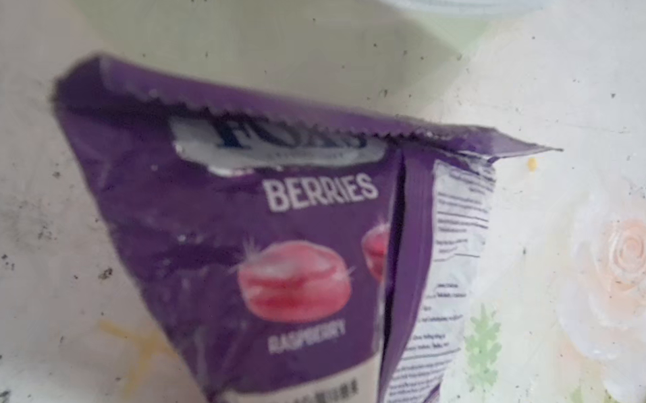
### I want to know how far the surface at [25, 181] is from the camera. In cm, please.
13.2 cm

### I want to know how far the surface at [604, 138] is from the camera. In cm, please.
23.4 cm

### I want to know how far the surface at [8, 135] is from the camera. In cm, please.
13.1 cm

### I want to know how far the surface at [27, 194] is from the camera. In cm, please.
13.2 cm

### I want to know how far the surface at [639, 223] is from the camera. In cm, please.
24.6 cm

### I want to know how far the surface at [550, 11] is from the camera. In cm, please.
21.7 cm

